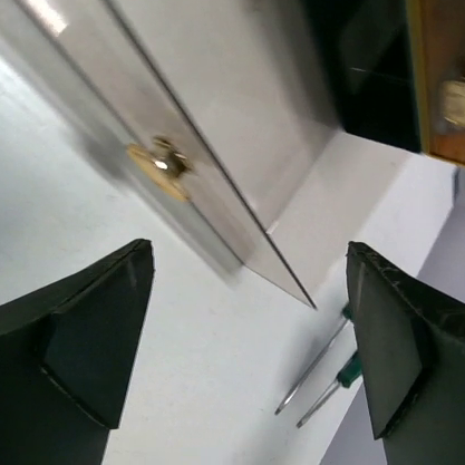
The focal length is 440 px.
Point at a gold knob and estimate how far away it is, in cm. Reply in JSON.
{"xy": [164, 163], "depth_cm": 20.0}
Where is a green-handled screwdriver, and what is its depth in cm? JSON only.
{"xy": [350, 373], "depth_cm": 65.3}
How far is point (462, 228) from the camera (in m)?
0.930
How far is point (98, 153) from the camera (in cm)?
22.0
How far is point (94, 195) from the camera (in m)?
0.226
